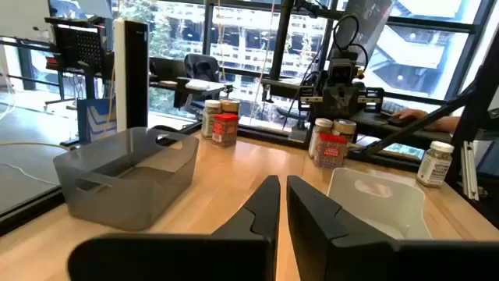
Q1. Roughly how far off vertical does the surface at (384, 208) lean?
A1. Around 6°

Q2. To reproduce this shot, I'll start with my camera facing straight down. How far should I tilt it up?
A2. Around 70°

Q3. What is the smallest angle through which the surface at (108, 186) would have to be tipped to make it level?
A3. Around 88°

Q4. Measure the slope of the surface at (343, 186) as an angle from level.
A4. Around 80°

